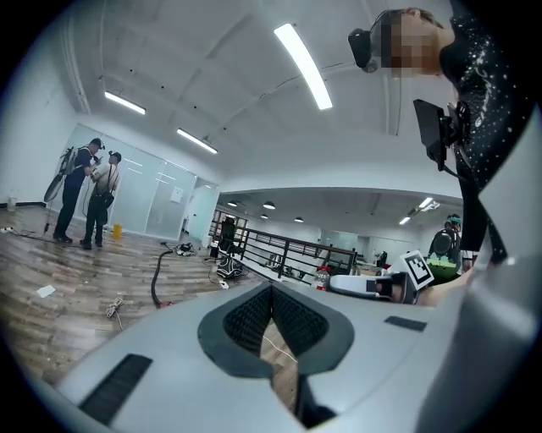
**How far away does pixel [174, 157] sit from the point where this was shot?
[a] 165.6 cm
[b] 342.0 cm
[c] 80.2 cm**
b

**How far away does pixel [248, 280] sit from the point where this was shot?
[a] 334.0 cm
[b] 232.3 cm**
b

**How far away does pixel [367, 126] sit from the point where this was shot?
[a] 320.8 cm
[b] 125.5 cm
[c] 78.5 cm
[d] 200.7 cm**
d

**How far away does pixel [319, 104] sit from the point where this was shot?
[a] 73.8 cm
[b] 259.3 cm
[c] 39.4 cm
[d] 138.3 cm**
d

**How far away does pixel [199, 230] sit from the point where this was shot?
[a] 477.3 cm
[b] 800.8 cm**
a

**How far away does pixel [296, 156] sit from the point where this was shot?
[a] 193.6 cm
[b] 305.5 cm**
b

